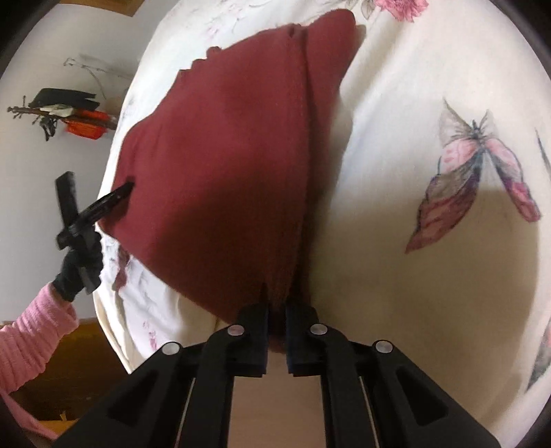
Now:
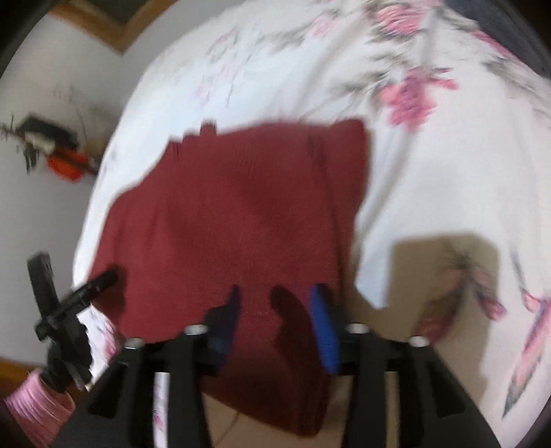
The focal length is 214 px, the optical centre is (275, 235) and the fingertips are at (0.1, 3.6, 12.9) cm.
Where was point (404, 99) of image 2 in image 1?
[394, 1]
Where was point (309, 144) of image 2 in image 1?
[292, 34]
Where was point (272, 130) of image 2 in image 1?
[263, 34]
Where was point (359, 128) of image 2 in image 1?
[345, 15]
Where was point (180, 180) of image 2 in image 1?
[185, 99]
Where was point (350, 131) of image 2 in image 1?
[336, 18]
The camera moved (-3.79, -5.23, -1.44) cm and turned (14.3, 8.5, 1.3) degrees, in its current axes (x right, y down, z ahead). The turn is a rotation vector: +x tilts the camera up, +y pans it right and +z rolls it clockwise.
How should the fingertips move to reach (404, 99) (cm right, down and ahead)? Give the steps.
In image 1: (394, 1)
Lens distortion: too large to triangulate
Depth by eye ≈ 14.8 cm
Right of the camera ≈ 12.5 cm
Down from the camera ≈ -13.2 cm
Offset = (right, down, depth) - fingertips = (12.5, -13.2, 14.8) - (0.1, 3.6, 12.9) = (12.4, -16.8, 1.9) cm
Between the fingers? no
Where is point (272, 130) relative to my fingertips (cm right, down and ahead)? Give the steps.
In image 1: (263, 34)
Lens distortion: large, but it has little effect on this depth
Without the rotation = (263, 34) rotated by (-14.3, -8.5, -1.3) degrees = (232, 115)
Disparity in x = 232 - 272 = -40 px
Pixels from centre = 232 - 275 = -43 px
Depth = (focal length · move right - pixels from centre · move ahead) / disparity = (214 · (-3.79) - (-43) · (-1.44)) / (-40) = (-811.06 - 61.92) / (-40) = -872.98 / (-40) = 21.8 cm
Right of the camera ≈ -0.4 cm
Down from the camera ≈ -11.7 cm
Offset = (right, down, depth) - fingertips = (-0.4, -11.7, 21.8) - (0.1, 3.6, 12.9) = (-0.5, -15.3, 8.9) cm
Between the fingers? no
